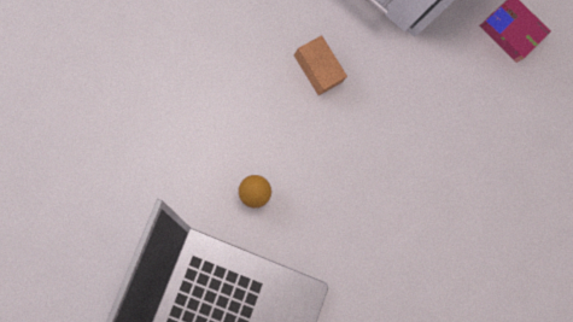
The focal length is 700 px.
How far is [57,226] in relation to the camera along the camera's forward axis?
3.289 ft

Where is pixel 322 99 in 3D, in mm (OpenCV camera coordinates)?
(55, -97, 1112)

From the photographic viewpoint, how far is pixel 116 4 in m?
1.075

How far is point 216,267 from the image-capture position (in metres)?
1.024

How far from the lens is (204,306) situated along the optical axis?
39.82 inches

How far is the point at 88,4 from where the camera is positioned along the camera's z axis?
1.067m

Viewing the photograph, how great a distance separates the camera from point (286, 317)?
1.032 metres

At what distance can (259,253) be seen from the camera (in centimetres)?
105.2

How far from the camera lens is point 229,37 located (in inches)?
43.33

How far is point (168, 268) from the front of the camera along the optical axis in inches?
38.22
